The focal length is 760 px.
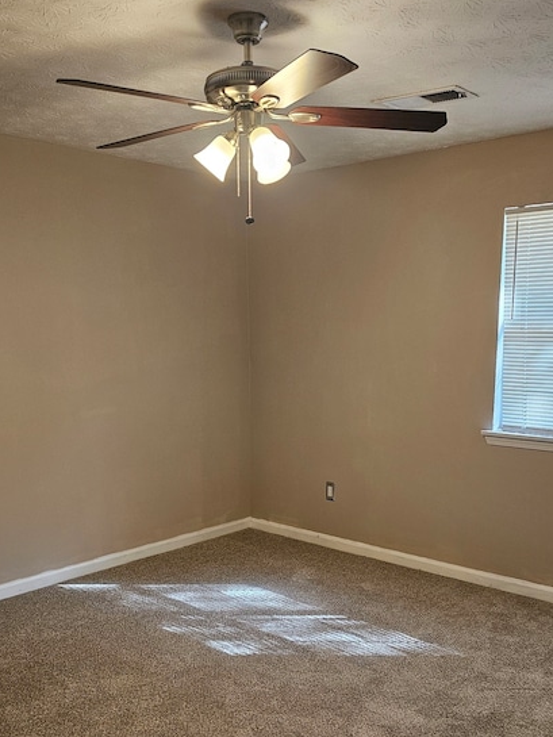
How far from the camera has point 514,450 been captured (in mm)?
4173

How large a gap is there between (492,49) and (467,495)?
243 centimetres

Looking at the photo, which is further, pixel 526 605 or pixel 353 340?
pixel 353 340

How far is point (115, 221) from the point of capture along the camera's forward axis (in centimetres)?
463

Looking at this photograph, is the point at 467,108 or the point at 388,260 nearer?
the point at 467,108

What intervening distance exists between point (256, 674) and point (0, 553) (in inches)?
68.0

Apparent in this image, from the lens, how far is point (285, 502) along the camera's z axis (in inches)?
209

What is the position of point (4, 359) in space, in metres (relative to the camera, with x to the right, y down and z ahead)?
(-1.46, -0.04, 4.10)

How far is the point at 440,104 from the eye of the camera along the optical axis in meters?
3.60

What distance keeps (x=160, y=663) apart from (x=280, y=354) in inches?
98.8

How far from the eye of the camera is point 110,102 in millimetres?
3485

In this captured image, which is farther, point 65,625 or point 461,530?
point 461,530

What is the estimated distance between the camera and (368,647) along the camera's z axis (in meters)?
3.45

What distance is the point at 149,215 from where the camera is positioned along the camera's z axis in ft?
15.8

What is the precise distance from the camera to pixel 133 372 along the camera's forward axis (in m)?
4.74

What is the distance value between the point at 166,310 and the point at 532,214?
225cm

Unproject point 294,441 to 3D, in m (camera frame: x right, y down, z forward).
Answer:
(0.12, 0.51, 5.24)

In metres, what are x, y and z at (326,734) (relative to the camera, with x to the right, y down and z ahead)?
(0.19, 1.35, 2.67)

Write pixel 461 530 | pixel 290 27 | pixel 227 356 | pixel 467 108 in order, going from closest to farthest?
pixel 290 27 → pixel 467 108 → pixel 461 530 → pixel 227 356

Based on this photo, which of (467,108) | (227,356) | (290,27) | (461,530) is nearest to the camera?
(290,27)

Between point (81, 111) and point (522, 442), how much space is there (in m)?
2.80

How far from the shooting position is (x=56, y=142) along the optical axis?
427 cm

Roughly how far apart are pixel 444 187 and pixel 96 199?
199cm
